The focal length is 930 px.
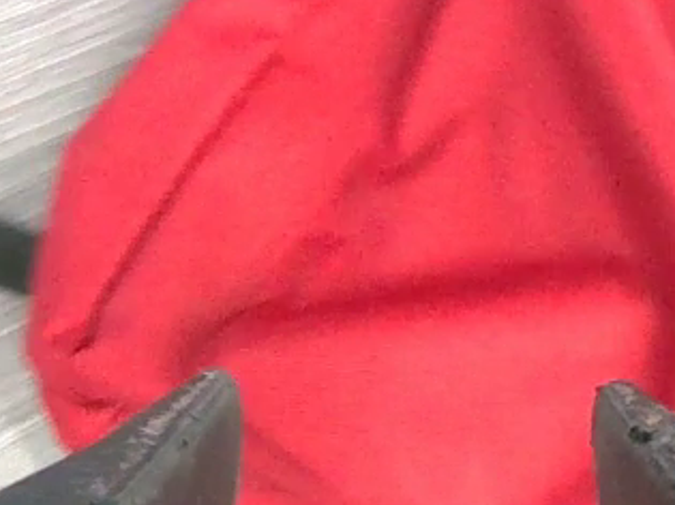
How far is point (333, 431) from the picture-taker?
0.266 metres

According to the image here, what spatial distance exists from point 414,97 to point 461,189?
0.041 meters

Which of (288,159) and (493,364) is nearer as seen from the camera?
(493,364)

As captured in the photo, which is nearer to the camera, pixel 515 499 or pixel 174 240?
pixel 515 499

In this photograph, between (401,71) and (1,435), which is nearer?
(401,71)

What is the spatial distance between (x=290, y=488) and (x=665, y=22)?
0.660 feet

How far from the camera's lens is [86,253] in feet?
0.998

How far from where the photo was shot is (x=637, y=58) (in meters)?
0.290

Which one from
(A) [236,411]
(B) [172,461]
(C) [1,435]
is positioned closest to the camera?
(B) [172,461]

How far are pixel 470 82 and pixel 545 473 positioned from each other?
0.129m

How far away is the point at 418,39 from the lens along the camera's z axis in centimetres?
32.5

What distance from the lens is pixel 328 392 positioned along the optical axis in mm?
267

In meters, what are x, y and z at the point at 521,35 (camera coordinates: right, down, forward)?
(0.062, -0.072, 0.305)

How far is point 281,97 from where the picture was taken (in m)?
0.317

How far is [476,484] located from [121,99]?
0.171m

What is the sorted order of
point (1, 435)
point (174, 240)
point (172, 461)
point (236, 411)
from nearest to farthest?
point (172, 461), point (236, 411), point (174, 240), point (1, 435)

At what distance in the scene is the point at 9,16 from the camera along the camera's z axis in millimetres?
386

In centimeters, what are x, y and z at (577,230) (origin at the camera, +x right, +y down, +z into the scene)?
(7.3, -0.7, 27.5)

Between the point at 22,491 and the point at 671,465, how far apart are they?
69 millimetres

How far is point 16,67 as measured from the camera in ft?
1.261

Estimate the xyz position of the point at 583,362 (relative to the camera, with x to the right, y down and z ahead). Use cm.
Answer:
(7.3, 3.2, 26.5)

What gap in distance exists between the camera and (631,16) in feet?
0.939
